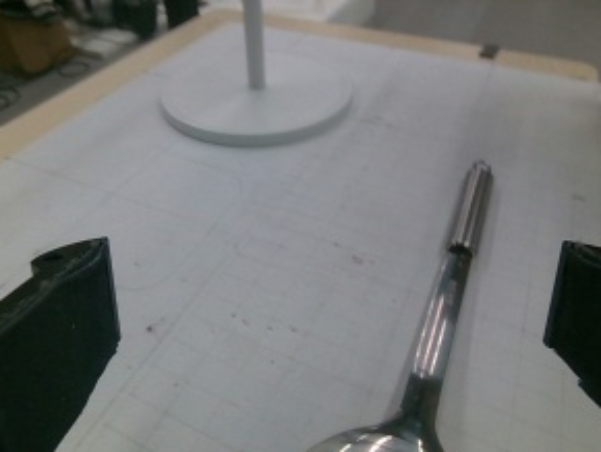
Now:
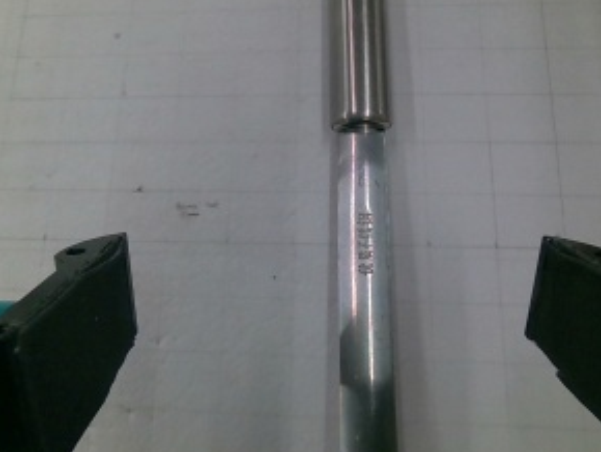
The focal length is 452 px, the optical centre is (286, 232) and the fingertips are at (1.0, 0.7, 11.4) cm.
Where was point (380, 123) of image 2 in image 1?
[471, 252]
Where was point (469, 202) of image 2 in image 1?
[511, 306]
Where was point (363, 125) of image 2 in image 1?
[462, 251]
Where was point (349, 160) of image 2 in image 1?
[448, 269]
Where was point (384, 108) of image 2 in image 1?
[475, 245]
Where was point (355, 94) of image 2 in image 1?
[462, 232]
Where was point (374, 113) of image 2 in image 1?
[470, 245]
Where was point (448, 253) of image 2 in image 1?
[494, 324]
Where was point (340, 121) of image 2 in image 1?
[451, 244]
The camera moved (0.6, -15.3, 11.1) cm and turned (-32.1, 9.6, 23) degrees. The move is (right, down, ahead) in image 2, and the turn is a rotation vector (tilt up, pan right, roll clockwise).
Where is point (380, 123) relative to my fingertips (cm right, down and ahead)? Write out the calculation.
Same point in image 1: (471, 252)
Lens distortion: small
Without the rotation = (471, 252) rotated by (32.1, -9.6, -23) degrees = (350, -85)
Parallax in y = -85 − 123 = -208 px
Pixels from centre = -85 − 232 = -317 px
Depth = (focal length × move down − pixels from centre × move ahead) ÷ parallax = (452 × (-15.3) − (-317) × 11.1) ÷ (-208) = (-6915.6 − (-3518.7)) ÷ (-208) = -3396.9 ÷ (-208) = 16.3 cm
Right of the camera = (x − centre x) × depth ÷ focal length = (380 − 286) × 16.3 ÷ 452 = 3.4 cm
Down from the camera = (y − centre y) × depth ÷ focal length = (123 − 232) × 16.3 ÷ 452 = -3.9 cm
From the fingertips = (right, down, depth) − fingertips = (3.4, -3.9, 16.3) − (1.0, 0.7, 11.4) = (2.4, -4.6, 4.9) cm
Would closing now pinch that exact spot? no
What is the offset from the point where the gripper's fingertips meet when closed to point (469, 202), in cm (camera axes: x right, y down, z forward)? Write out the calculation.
Same point in image 1: (511, 306)
Lens distortion: small
Without the rotation = (511, 306) rotated by (32.1, -9.6, -23) degrees = (402, -36)
Parallax in y = -36 − 202 = -238 px
Pixels from centre = -36 − 232 = -268 px
Depth = (focal length × move down − pixels from centre × move ahead) ÷ parallax = (452 × (-15.3) − (-268) × 11.1) ÷ (-238) = (-6915.6 − (-2974.8)) ÷ (-238) = -3940.8 ÷ (-238) = 16.6 cm
Right of the camera = (x − centre x) × depth ÷ focal length = (469 − 286) × 16.6 ÷ 452 = 6.7 cm
Down from the camera = (y − centre y) × depth ÷ focal length = (202 − 232) × 16.6 ÷ 452 = -1.1 cm
From the fingertips = (right, down, depth) − fingertips = (6.7, -1.1, 16.6) − (1.0, 0.7, 11.4) = (5.7, -1.8, 5.2) cm
Would closing now pinch that exact spot? no
